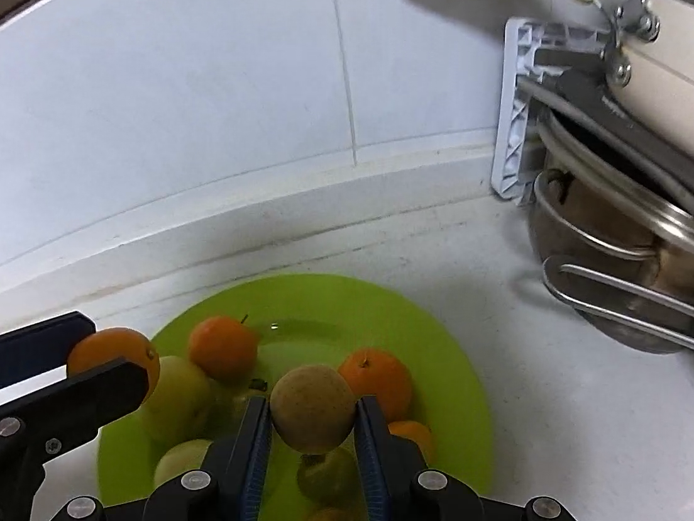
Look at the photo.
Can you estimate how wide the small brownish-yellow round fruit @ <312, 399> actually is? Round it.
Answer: 1 inch
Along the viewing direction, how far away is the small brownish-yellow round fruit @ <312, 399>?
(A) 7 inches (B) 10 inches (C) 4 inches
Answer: (C)
